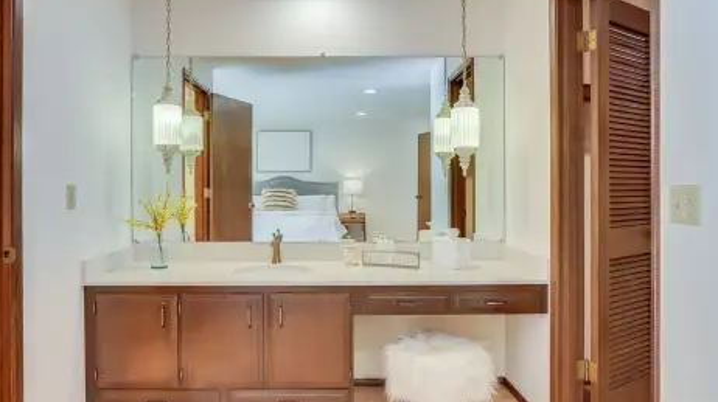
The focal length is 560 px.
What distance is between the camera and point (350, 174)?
129 inches

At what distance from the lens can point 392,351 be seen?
2.65 metres

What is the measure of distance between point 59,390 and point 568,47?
8.70 feet

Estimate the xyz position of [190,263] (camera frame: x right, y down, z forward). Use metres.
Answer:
(-0.97, 0.36, 3.17)

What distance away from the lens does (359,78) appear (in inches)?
128

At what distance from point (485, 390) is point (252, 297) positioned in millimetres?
1141

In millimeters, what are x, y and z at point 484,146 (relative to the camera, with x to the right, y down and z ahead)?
(718, -316, 3240)

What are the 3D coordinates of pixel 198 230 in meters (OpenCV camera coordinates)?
(-0.94, 0.17, 3.21)

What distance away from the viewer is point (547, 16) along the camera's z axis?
2589 mm

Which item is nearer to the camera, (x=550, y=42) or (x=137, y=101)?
(x=550, y=42)

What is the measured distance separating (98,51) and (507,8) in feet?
7.19

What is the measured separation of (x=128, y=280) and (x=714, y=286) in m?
2.29

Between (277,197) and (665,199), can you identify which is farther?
(277,197)

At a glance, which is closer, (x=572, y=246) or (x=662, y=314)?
(x=662, y=314)

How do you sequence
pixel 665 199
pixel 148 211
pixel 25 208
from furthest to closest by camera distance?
pixel 148 211 > pixel 25 208 > pixel 665 199

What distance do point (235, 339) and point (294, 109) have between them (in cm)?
136

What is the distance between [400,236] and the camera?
3.27 metres

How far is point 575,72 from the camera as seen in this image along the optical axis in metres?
2.50

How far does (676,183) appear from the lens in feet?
5.39

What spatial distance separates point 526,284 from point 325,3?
188cm

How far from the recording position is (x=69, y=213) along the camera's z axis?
237 cm

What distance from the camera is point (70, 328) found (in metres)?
2.42

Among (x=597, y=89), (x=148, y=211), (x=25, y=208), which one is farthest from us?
(x=148, y=211)
